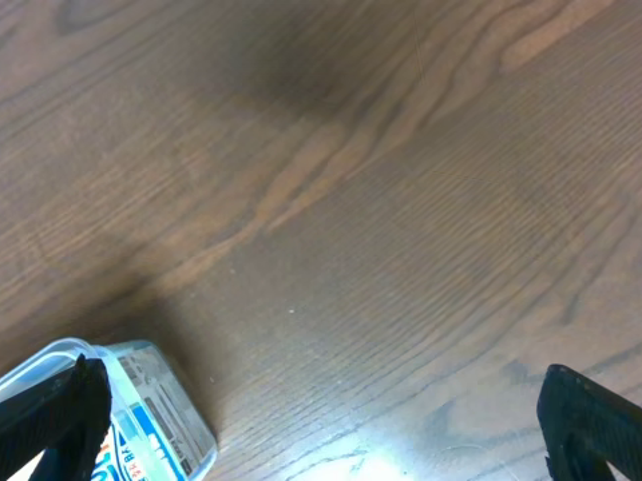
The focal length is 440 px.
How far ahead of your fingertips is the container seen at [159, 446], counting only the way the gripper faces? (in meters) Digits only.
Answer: 0.121
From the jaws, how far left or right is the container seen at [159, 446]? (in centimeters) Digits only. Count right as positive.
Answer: -10.5
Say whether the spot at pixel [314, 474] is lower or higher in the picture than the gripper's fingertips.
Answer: lower
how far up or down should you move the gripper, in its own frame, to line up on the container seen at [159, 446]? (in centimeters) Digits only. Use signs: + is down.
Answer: 16.2
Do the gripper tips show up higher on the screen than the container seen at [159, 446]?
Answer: yes
